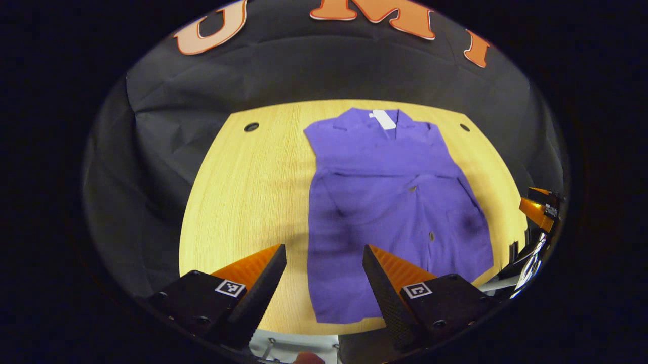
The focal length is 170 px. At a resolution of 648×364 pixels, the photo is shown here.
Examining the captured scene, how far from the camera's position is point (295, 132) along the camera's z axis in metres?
0.466

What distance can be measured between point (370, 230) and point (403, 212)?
82 millimetres

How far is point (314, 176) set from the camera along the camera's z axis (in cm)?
36.4

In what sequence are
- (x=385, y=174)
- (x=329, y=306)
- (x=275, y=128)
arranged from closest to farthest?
(x=329, y=306) < (x=385, y=174) < (x=275, y=128)

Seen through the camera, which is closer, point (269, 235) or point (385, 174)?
point (269, 235)

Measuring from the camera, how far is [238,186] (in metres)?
0.370

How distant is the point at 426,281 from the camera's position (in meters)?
0.066

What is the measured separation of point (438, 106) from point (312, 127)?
618mm

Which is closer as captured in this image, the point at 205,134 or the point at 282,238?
the point at 282,238

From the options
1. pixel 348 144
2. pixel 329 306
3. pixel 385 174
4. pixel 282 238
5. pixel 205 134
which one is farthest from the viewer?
pixel 205 134

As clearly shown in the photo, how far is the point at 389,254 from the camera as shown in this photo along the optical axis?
120mm

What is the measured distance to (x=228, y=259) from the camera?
0.269 m

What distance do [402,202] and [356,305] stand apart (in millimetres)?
244

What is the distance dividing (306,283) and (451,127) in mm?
763

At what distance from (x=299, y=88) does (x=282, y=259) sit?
589 mm

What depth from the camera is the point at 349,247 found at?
0.883 ft

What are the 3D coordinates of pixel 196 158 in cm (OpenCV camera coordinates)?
(-64.4, -16.1, 64.5)

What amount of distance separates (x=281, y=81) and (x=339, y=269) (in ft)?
2.051

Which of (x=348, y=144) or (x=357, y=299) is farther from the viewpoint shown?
(x=348, y=144)

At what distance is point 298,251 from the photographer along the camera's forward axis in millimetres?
278

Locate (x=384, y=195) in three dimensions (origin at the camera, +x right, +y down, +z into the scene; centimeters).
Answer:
(13.1, 2.2, 31.9)

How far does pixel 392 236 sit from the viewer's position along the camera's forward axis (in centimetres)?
26.9

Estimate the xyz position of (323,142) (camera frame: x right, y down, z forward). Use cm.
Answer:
(0.6, -13.5, 42.2)
